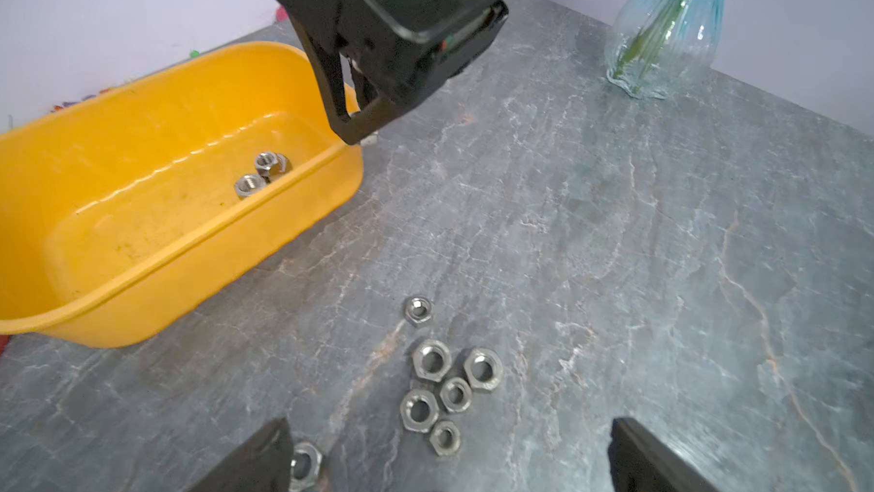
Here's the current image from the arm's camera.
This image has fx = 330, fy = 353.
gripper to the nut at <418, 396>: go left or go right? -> My answer: left.
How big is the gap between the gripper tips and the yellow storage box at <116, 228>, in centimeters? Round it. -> About 31 centimeters straight-line.
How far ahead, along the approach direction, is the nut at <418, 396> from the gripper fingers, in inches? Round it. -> 3 inches or so.
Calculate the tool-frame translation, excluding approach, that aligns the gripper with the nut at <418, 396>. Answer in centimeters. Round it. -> Shift 2 centimeters left and 8 centimeters down.
